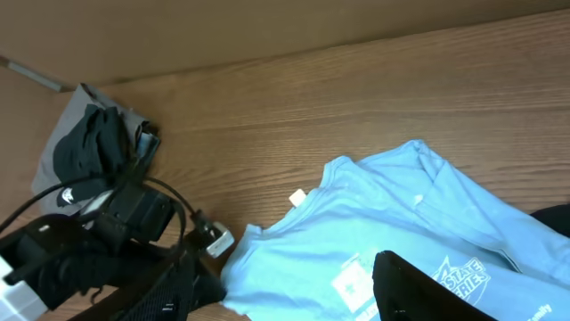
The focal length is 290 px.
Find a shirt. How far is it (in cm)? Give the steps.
Position in the image: (374, 222)
Edge pixels: (246, 230), (553, 230)
Span in pixels = 553 - 246 = 307 px
True span ~ 43.6 cm
Depth = focal length * true span / span in pixels = 290 * 43.6 / 307 = 41.2 cm
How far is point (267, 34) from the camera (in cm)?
56.1
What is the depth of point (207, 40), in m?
0.591
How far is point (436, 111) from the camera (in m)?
0.467
